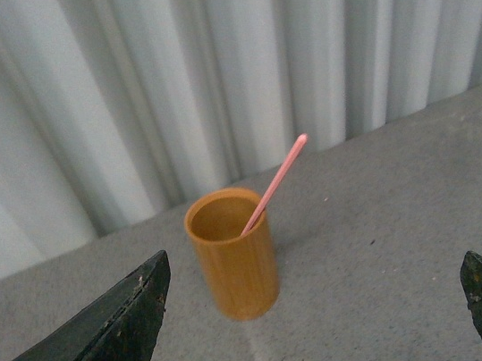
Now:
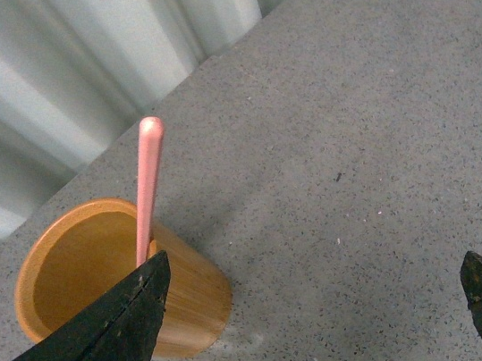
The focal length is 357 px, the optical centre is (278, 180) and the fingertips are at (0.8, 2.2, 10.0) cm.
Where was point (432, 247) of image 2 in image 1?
[427, 298]
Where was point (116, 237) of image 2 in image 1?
[234, 217]
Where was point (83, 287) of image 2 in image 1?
[206, 237]
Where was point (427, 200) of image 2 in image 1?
[430, 270]
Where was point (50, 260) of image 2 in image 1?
[199, 213]
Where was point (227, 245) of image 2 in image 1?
[284, 262]
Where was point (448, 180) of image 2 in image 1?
[449, 262]
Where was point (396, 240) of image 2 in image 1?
[402, 289]
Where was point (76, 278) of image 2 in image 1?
[205, 232]
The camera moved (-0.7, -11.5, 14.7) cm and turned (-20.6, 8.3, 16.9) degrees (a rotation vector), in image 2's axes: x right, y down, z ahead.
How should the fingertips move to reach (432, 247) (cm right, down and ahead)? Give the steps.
Match in image 1: (427, 298)
Lens distortion: small
Corrected for the turn = (427, 298) rotated by (20.6, -8.3, -16.9) degrees = (373, 128)
Shift in y = 128 - 247 = -119 px
Pixels from centre = 128 - 180 = -52 px
Depth = (focal length * move down - pixels from centre * move ahead) / shift = (357 * (-11.5) - (-52) * 14.7) / (-119) = (-4105.5 - (-764.4)) / (-119) = -3341.1 / (-119) = 28.1 cm
Right of the camera = (x - centre x) * depth / focal length = (432 - 278) * 28.1 / 357 = 12.1 cm
Down from the camera = (y - centre y) * depth / focal length = (247 - 180) * 28.1 / 357 = 5.3 cm
Offset = (right, down, depth) - fingertips = (12.1, 5.3, 28.1) - (0.8, 2.2, 10.0) = (11.3, 3.1, 18.1) cm
Between the fingers? no
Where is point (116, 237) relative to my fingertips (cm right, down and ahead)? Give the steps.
Match in image 1: (234, 217)
Lens distortion: small
Corrected for the turn = (234, 217) rotated by (20.6, -8.3, -16.9) degrees = (173, 107)
Shift in y = 107 - 237 = -130 px
Pixels from centre = 107 - 180 = -73 px
Depth = (focal length * move down - pixels from centre * move ahead) / shift = (357 * (-11.5) - (-73) * 14.7) / (-130) = (-4105.5 - (-1073.1)) / (-130) = -3032.4 / (-130) = 23.3 cm
Right of the camera = (x - centre x) * depth / focal length = (116 - 278) * 23.3 / 357 = -10.6 cm
Down from the camera = (y - centre y) * depth / focal length = (237 - 180) * 23.3 / 357 = 3.7 cm
Offset = (right, down, depth) - fingertips = (-10.6, 3.7, 23.3) - (0.8, 2.2, 10.0) = (-11.4, 1.5, 13.3) cm
Between the fingers? no
